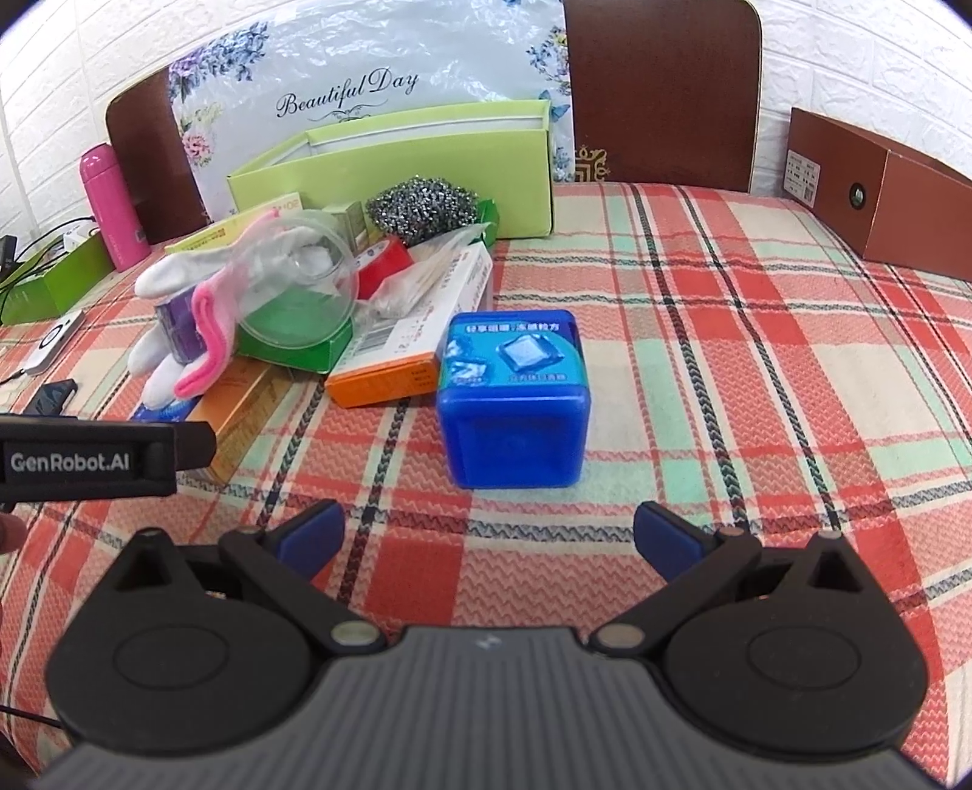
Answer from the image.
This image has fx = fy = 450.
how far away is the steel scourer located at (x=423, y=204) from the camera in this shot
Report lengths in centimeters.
The camera is 27.4 cm from the steel scourer located at (x=423, y=204).
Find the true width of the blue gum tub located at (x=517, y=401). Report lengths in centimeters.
5.2 cm or so.
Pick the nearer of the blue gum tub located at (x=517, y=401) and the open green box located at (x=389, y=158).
The nearer one is the blue gum tub.
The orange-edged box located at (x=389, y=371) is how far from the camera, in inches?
The depth is 7.9 in.
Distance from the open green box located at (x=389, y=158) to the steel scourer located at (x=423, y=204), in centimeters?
The distance is about 6.4 cm.
